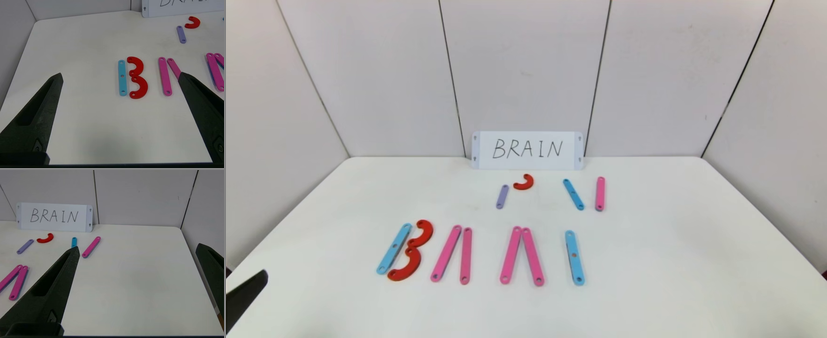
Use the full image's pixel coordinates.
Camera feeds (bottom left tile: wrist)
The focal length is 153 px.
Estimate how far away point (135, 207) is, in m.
0.672
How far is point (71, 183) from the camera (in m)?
0.607
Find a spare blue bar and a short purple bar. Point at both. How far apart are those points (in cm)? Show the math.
Spare blue bar: at (74, 241), depth ≈ 61.0 cm
Short purple bar: at (25, 246), depth ≈ 58.5 cm
Gap in the image plane ≈ 18.4 cm
Depth gap = 61.0 − 58.5 = 2.5 cm
Total distance = √(gap in the image plane² + depth gap²) = √(18.4² + 2.5²) = 18.6 cm
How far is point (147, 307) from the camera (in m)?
0.416
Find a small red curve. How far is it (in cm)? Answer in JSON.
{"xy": [46, 240], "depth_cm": 62.0}
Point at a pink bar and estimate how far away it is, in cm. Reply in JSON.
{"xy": [91, 247], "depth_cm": 58.0}
